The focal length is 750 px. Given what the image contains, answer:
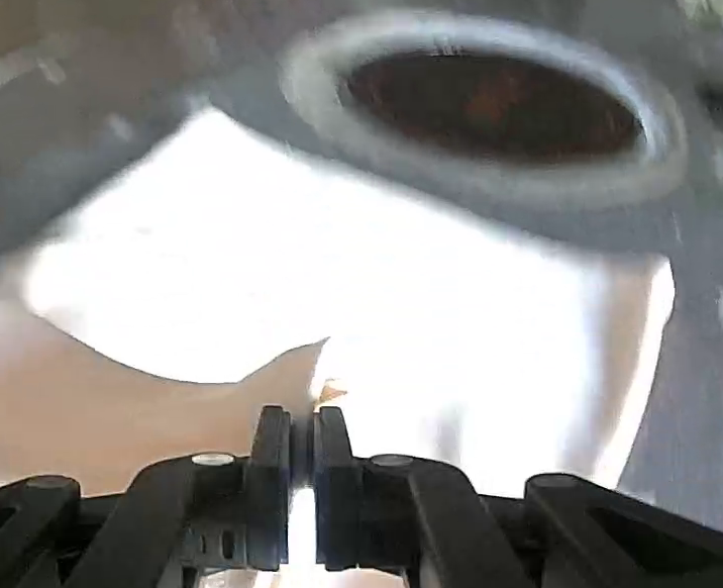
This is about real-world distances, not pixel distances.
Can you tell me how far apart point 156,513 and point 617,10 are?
845 millimetres

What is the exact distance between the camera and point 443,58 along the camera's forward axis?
60.6 centimetres

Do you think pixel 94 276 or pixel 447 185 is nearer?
pixel 94 276

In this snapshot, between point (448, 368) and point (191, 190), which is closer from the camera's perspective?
point (448, 368)

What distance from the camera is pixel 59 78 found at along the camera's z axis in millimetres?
523

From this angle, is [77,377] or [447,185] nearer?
[77,377]

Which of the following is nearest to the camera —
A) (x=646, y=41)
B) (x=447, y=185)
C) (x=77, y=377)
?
(x=77, y=377)

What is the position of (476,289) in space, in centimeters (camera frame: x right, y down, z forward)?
(5.5, -0.2, 35.6)

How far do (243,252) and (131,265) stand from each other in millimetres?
55

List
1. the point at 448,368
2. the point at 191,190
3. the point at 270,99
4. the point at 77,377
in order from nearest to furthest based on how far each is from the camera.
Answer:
the point at 77,377, the point at 448,368, the point at 191,190, the point at 270,99

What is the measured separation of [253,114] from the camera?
492mm

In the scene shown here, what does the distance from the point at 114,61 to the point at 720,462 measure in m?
0.507

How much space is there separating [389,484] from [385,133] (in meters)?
0.411

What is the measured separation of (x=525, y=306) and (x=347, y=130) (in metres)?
0.198

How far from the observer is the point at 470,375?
0.311 meters

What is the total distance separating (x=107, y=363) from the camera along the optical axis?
27.9 cm

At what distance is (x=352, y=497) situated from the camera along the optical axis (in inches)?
3.94

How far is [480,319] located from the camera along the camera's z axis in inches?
13.33

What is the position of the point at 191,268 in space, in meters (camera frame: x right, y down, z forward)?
(-0.079, -0.012, 0.343)

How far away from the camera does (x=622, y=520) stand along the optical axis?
82mm

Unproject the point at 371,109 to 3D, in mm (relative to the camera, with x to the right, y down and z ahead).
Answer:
(8, -129, 517)

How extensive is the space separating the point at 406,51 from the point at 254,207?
289mm

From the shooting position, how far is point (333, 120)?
1.626ft
